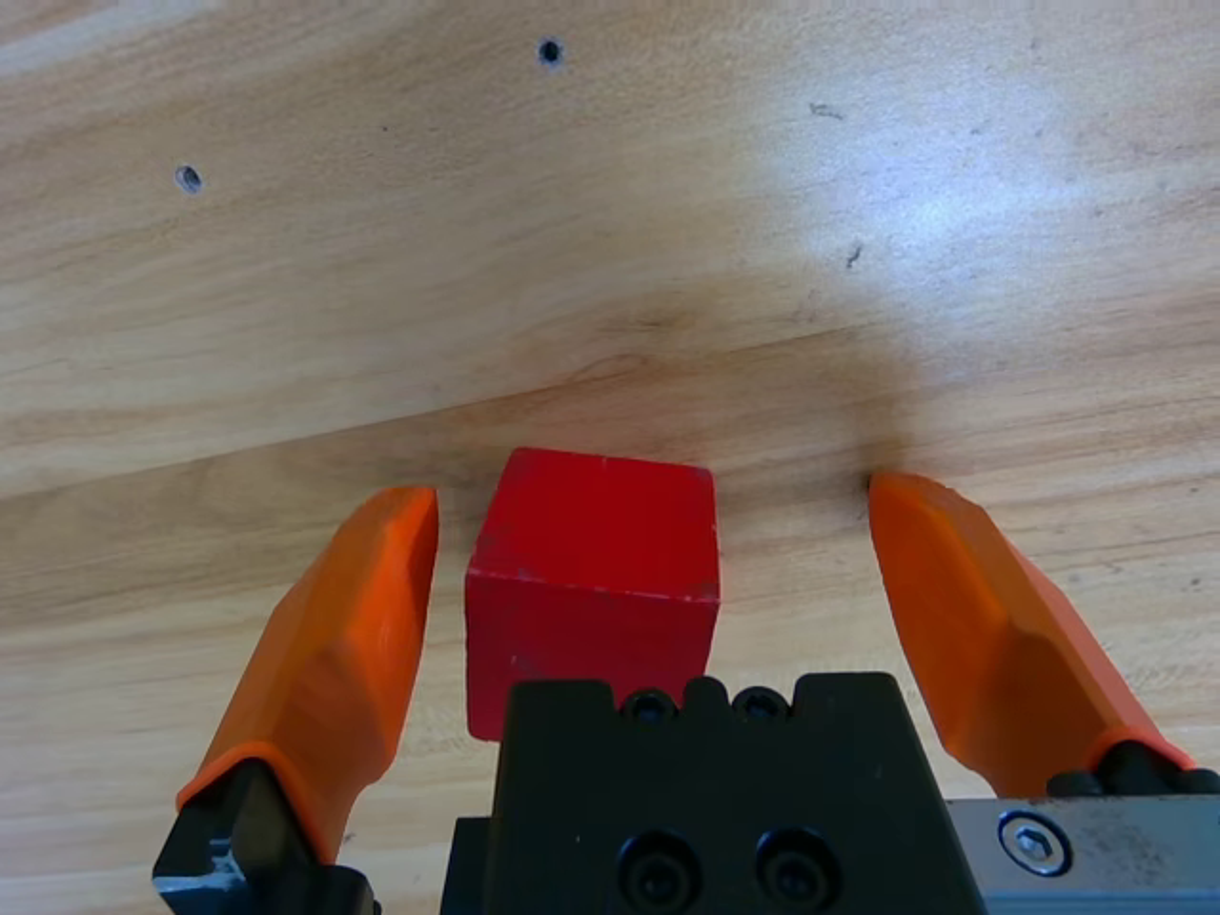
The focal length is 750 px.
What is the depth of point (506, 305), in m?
0.135
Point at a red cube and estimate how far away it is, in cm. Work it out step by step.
Location: (595, 574)
Endpoints: (466, 594), (719, 594)
Span in the image = 719 - 466 = 253 px
Physical span: about 3.8 cm
Depth = focal length * physical span / span in the image = 750 * 3.8 / 253 = 11.3 cm
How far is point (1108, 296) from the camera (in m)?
0.124
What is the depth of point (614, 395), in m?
0.143
